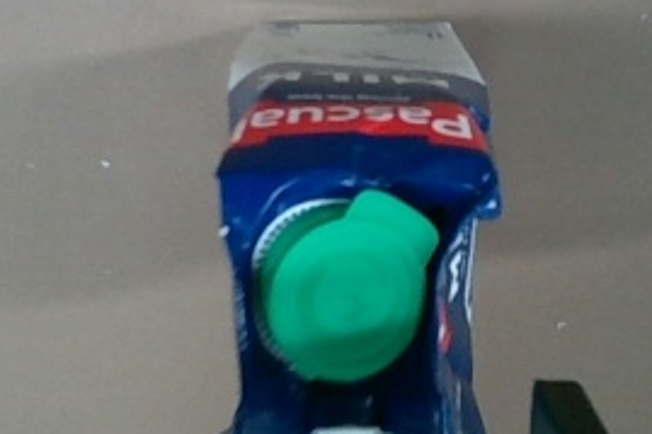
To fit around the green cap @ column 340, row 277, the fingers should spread 1.4 in.
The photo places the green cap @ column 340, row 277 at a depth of 6.5 in.
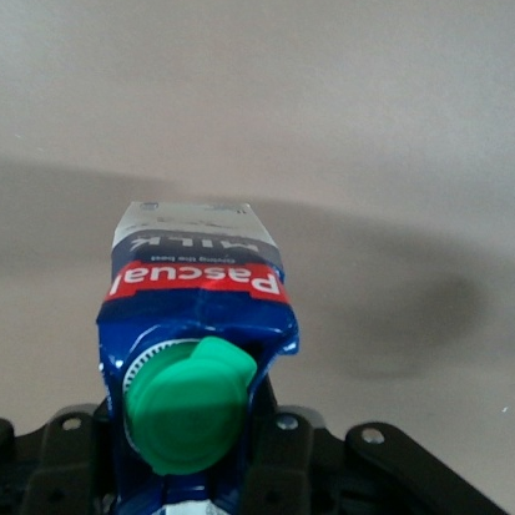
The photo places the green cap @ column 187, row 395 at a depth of 4.6 in.
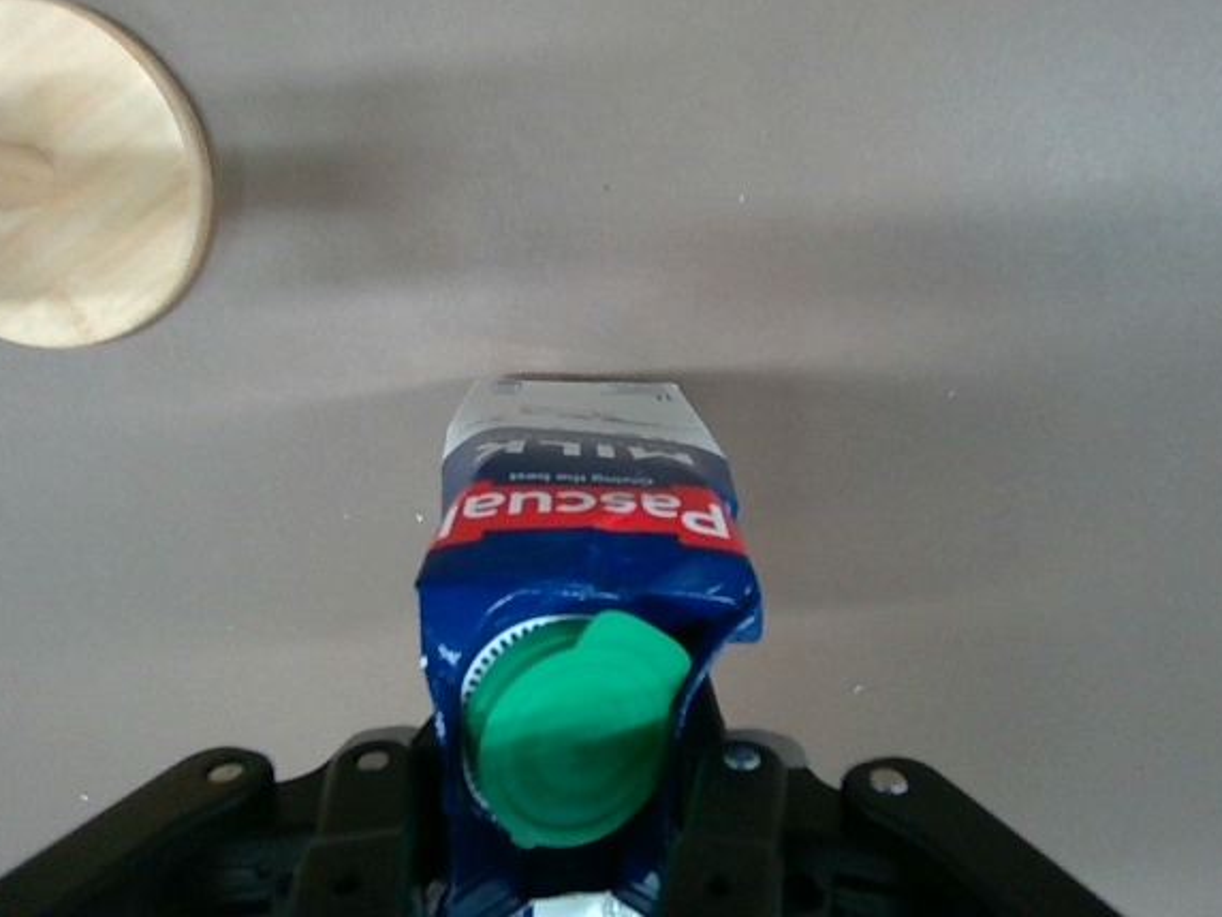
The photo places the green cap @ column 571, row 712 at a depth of 4.5 in.
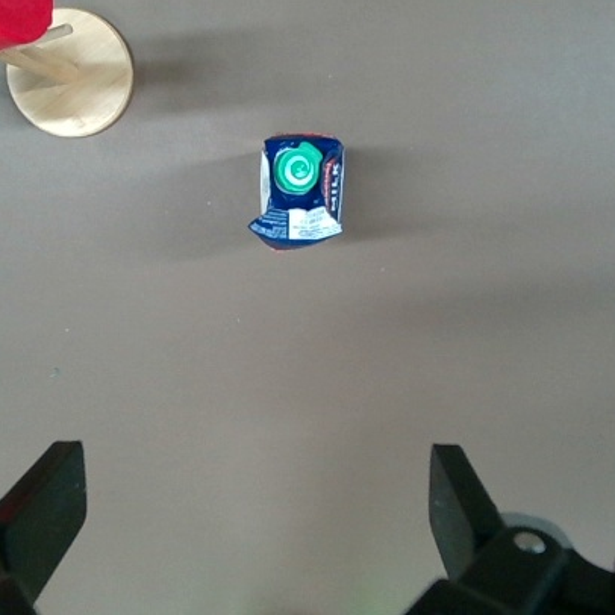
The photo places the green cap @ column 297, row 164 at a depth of 16.0 in.
